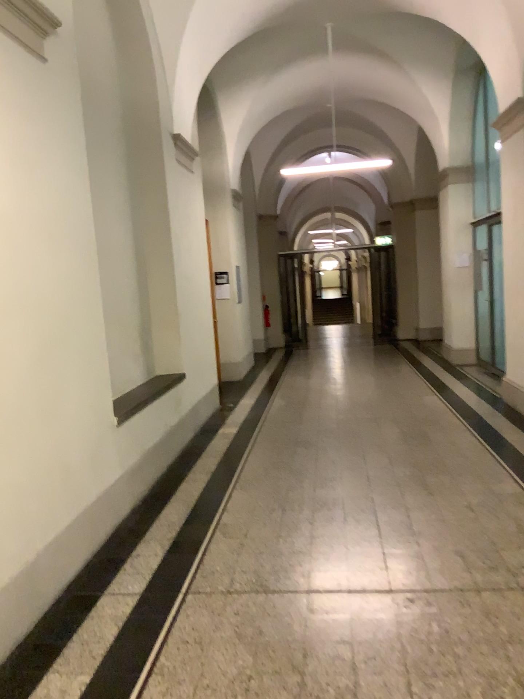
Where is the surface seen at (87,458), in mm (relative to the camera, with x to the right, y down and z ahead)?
(-1026, 691, 3424)

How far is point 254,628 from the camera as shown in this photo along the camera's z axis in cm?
257

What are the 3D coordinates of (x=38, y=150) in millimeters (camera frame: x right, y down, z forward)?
(-1143, -984, 2975)

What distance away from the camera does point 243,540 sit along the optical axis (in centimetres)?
345

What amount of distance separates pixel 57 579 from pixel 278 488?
69.0 inches

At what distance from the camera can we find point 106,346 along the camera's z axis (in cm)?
441

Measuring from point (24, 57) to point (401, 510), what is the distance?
3.35m

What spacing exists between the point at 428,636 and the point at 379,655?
0.24 meters

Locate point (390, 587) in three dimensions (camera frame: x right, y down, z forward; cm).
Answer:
(63, 119, 281)

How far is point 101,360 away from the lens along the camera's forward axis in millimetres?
3727

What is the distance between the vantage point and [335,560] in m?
3.13

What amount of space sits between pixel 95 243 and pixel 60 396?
1.64 meters

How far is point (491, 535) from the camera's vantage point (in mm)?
3275

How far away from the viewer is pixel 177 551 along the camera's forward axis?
3.38 m

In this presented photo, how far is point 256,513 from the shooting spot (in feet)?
12.6

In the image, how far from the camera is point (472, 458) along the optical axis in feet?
15.1

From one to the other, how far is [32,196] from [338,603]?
2467 mm

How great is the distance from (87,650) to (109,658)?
0.44 feet
